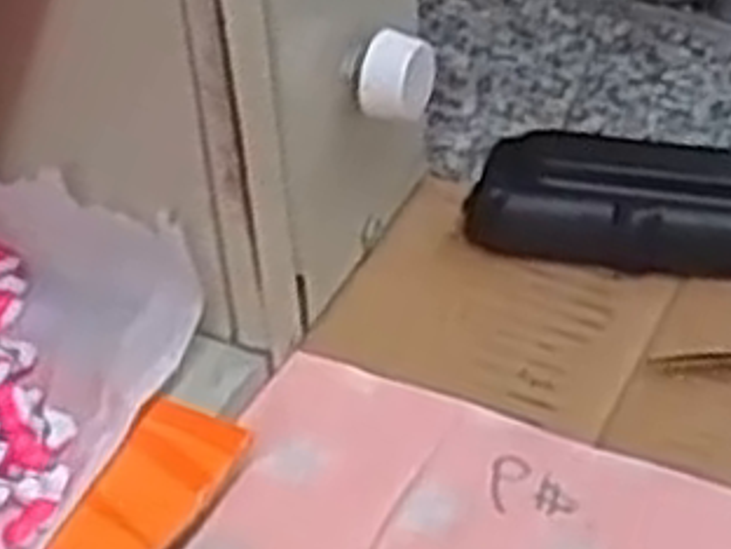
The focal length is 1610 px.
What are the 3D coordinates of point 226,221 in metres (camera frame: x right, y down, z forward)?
(-0.036, -0.014, 0.441)

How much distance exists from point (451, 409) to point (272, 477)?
0.05 metres

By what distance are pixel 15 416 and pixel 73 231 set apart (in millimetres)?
52

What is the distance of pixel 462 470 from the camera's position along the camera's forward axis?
17.64 inches

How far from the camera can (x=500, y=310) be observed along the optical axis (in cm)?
49.8

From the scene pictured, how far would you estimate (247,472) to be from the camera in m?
0.45

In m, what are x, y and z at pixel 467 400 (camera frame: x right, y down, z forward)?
(0.030, 0.036, 0.466)

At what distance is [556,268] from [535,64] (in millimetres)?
125

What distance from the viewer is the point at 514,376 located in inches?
18.78

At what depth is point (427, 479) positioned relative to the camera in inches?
17.59

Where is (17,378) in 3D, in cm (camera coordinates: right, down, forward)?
(-9.1, 2.7, 45.4)

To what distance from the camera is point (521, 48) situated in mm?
613

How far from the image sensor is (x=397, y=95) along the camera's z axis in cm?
45.9

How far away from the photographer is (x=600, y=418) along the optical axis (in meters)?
0.46

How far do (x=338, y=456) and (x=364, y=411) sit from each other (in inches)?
0.67

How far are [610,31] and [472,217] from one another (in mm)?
142

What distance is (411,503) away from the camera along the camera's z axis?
0.44 meters
